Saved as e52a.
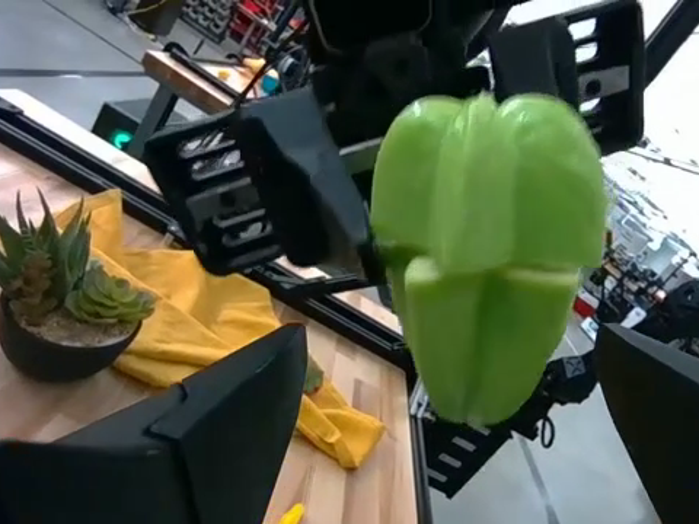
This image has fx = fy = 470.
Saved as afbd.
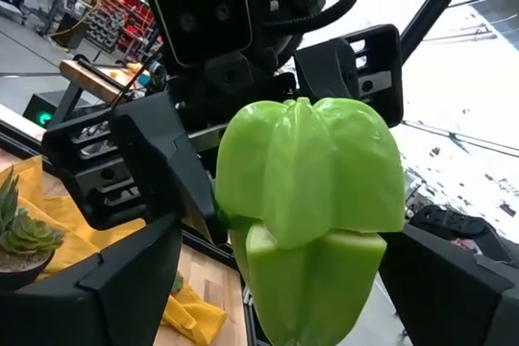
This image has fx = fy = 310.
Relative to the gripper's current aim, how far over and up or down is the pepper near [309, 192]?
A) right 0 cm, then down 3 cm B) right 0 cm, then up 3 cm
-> B) right 0 cm, then up 3 cm
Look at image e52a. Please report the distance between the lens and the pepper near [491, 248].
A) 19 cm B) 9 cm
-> B) 9 cm
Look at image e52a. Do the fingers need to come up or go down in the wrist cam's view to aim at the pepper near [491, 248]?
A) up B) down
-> A) up
